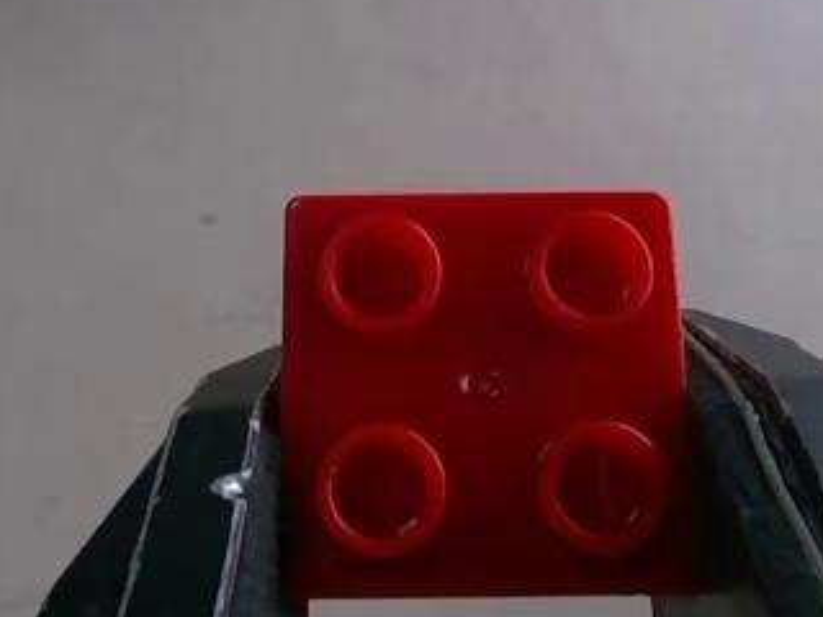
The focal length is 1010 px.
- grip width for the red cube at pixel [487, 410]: 3.1 centimeters
